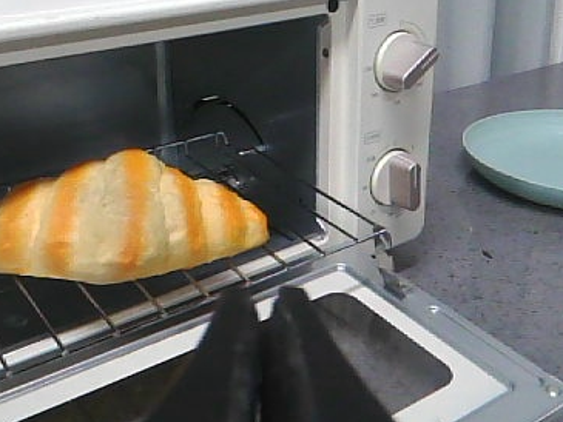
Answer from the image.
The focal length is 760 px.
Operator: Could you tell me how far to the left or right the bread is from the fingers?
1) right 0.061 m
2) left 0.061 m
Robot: 2
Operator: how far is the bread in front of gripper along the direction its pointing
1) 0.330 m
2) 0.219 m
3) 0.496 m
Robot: 2
